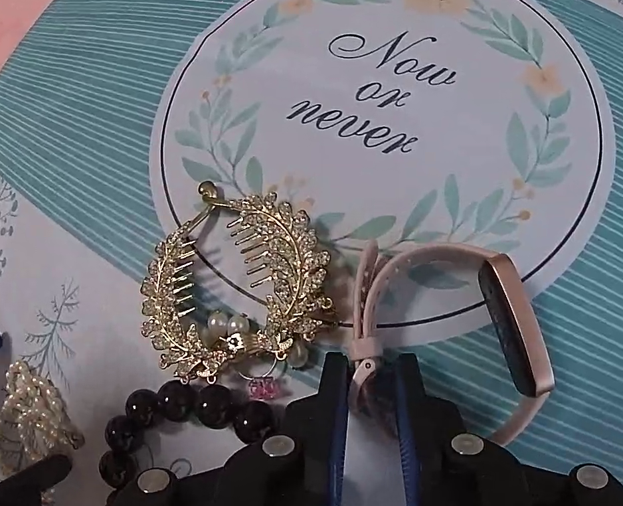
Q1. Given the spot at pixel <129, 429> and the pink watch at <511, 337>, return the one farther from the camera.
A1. spot at pixel <129, 429>

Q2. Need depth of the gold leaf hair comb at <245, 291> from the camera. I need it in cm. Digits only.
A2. 14.6

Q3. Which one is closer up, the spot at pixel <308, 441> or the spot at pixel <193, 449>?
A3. spot at pixel <308, 441>

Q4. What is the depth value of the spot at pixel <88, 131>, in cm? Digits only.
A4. 19.3

